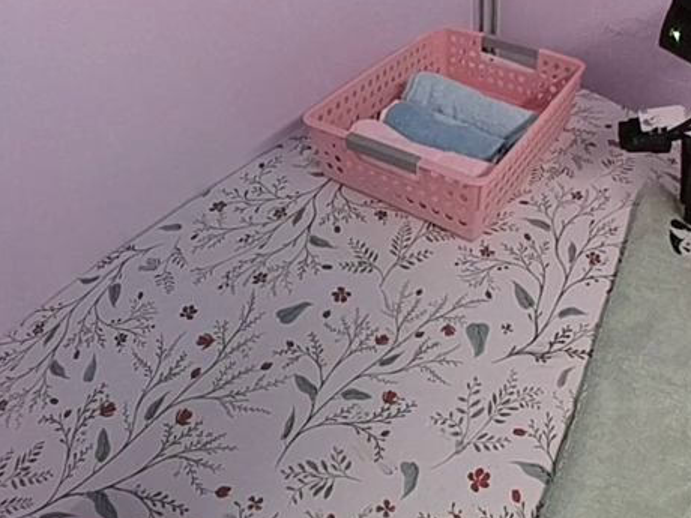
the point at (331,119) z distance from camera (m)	0.54
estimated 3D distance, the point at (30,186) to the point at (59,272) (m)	0.11
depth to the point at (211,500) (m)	0.33
